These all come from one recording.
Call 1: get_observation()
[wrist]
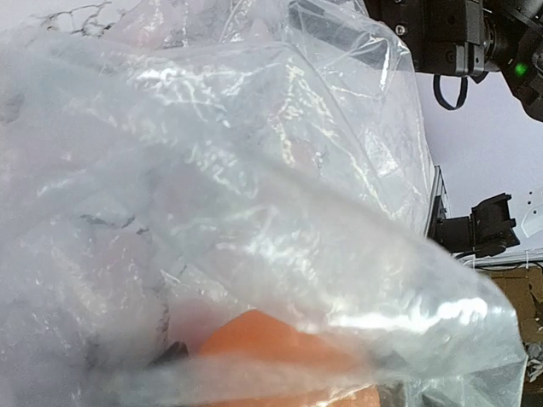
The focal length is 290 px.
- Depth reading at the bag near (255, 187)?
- 13.6 centimeters
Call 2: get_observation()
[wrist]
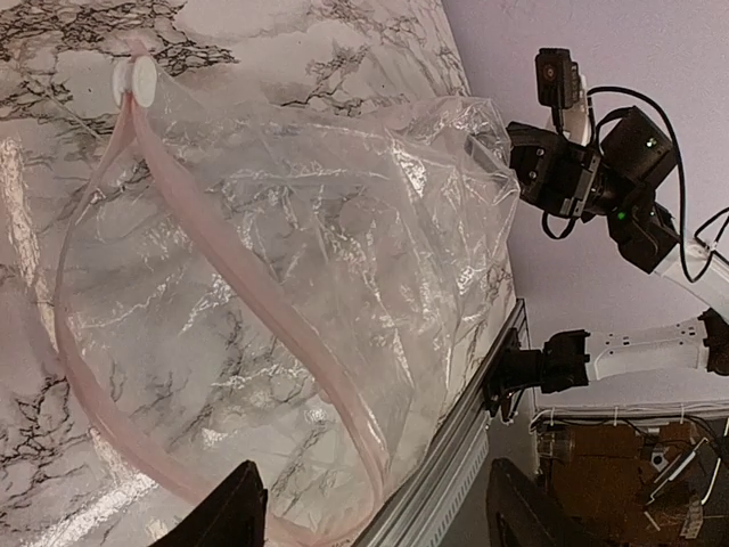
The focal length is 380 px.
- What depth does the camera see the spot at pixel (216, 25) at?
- 20.9 centimeters
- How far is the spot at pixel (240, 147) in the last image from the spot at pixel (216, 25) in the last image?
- 9.5 centimeters
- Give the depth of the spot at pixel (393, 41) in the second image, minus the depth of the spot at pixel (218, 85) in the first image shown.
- 27.8 centimeters
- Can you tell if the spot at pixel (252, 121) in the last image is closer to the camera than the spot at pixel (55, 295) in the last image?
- no
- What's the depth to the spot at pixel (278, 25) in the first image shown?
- 19.8 centimeters
